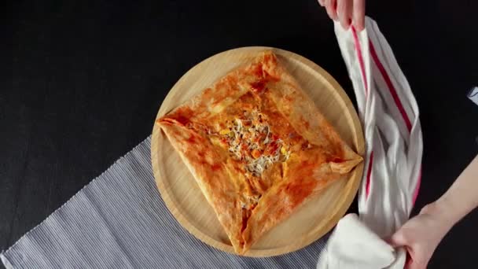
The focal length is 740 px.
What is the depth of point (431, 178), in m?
1.193
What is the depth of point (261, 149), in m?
1.102
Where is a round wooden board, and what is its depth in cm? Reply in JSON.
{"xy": [307, 215], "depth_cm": 111.4}
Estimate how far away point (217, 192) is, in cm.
109.9
